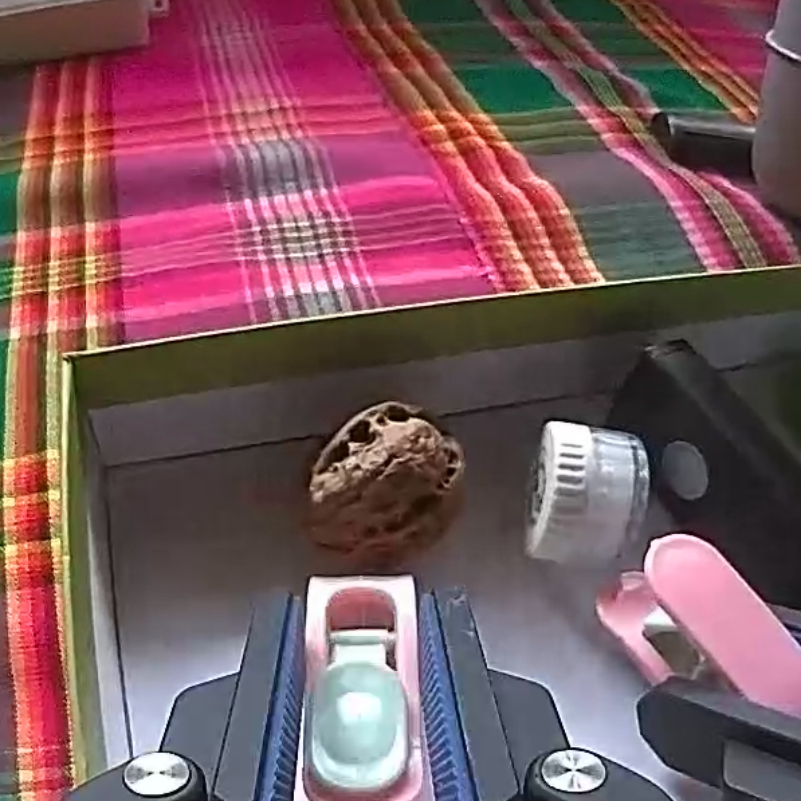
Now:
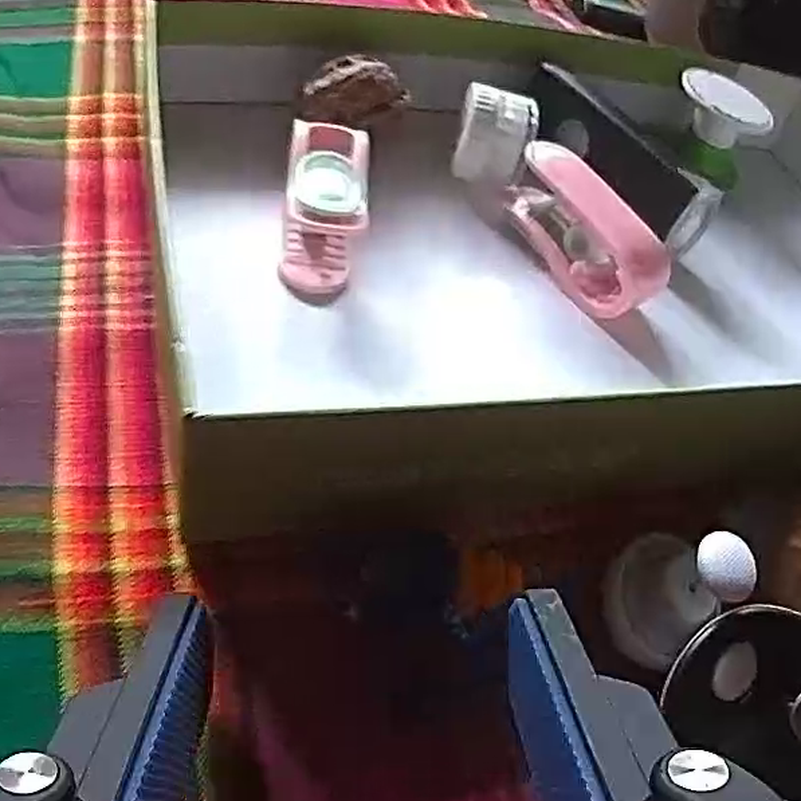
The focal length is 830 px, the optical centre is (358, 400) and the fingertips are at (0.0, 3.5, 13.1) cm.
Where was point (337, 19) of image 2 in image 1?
[352, 318]
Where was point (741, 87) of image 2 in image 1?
out of view
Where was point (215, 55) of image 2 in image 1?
[180, 406]
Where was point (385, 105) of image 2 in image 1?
[431, 495]
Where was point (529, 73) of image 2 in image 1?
[623, 365]
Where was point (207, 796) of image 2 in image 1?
out of view
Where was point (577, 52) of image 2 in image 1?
[682, 301]
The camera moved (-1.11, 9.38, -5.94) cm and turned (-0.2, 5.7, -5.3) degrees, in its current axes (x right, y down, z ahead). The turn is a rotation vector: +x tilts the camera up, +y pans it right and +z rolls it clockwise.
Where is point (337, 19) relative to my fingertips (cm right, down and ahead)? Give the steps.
In image 1: (352, 318)
Lens distortion: too large to triangulate
Depth by eye ≈ 21.7 cm
Right of the camera ≈ -0.6 cm
Down from the camera ≈ -10.8 cm
Offset = (right, down, depth) - fingertips = (-0.6, -10.8, 21.7) - (0.0, 3.5, 13.1) = (-0.6, -14.3, 8.6) cm
Between the fingers? no
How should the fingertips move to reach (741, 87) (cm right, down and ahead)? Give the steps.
In image 1: out of view, so can't triangulate
Depth by eye ≈ 24.7 cm
Right of the camera ≈ 13.1 cm
Down from the camera ≈ -10.7 cm
Offset = (right, down, depth) - fingertips = (13.1, -10.7, 24.7) - (0.0, 3.5, 13.1) = (13.1, -14.2, 11.6) cm
Between the fingers? no
